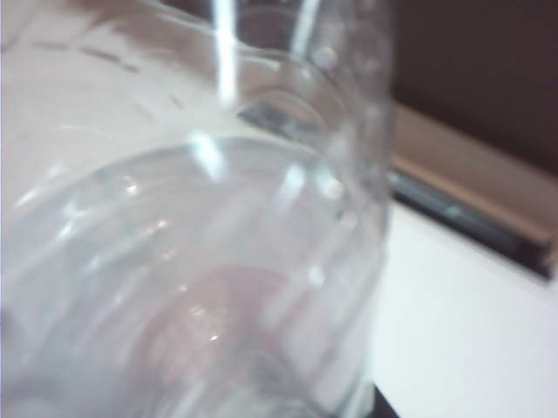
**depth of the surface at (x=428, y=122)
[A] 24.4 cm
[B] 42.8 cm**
B

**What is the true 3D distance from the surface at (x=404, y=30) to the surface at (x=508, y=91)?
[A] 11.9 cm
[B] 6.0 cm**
A

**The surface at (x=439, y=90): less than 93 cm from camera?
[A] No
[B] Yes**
B

